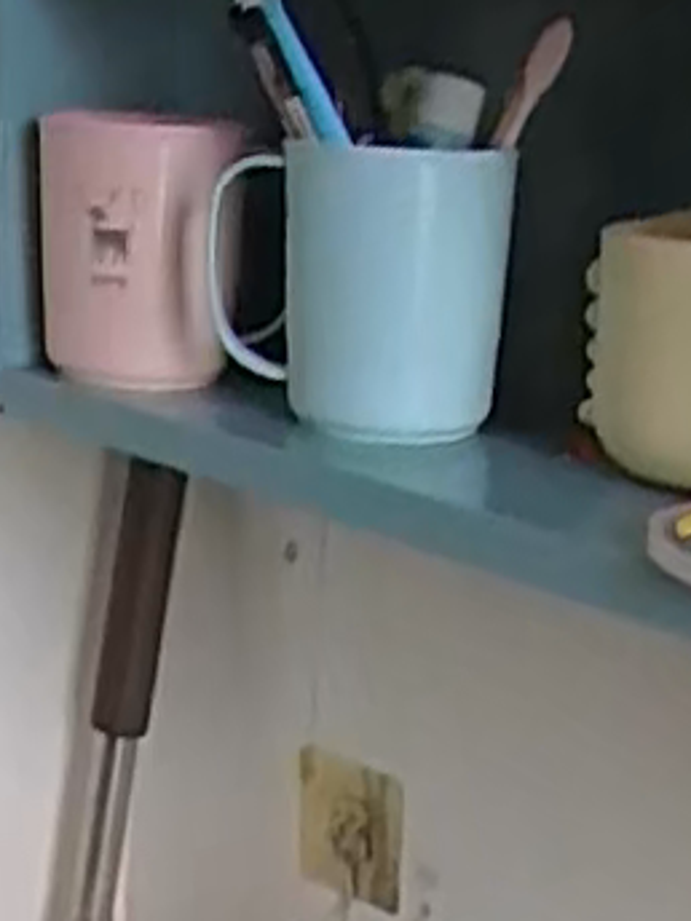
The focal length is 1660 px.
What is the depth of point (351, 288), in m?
0.527
